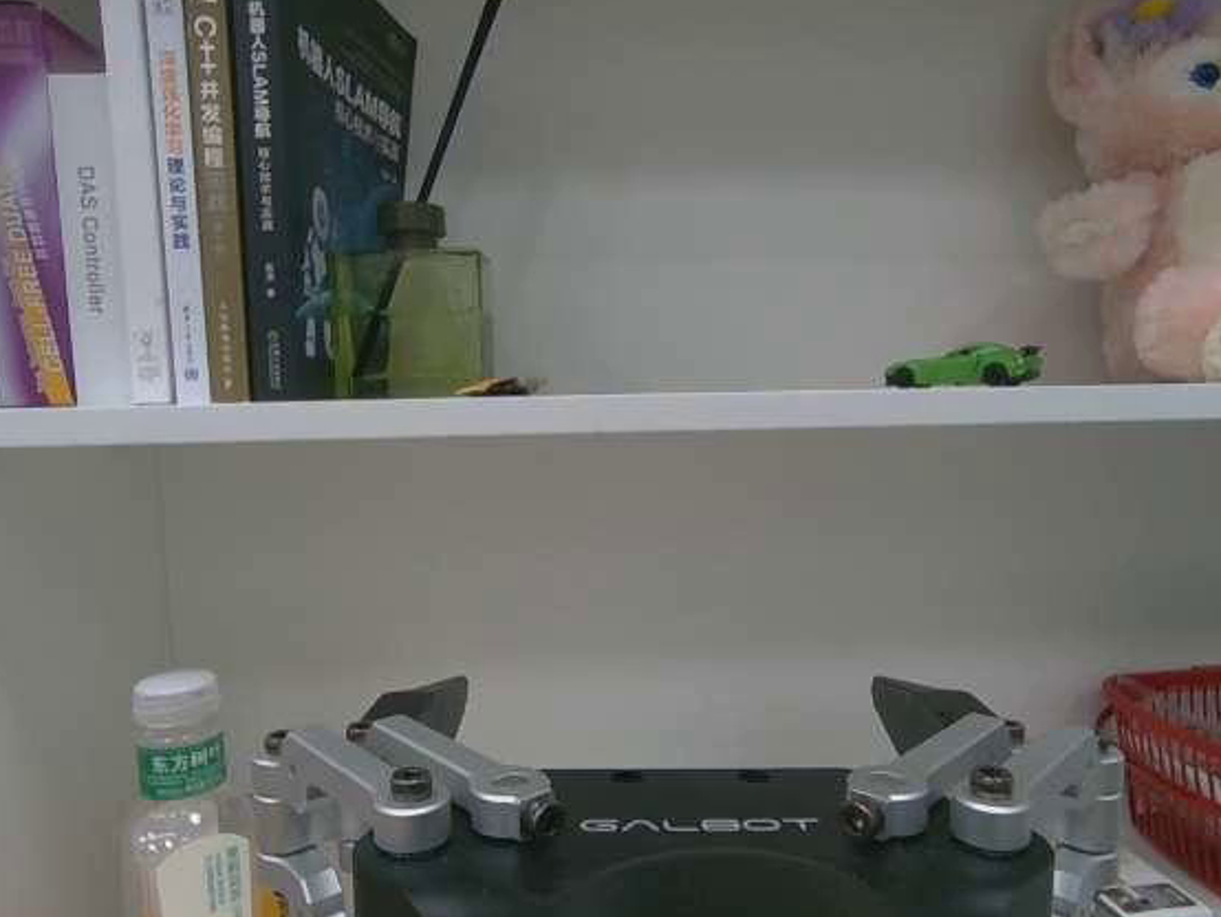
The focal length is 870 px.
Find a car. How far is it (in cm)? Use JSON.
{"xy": [966, 364], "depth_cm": 46.9}
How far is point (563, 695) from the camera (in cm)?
67.7
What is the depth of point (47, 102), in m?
0.439
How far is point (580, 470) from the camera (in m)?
0.661
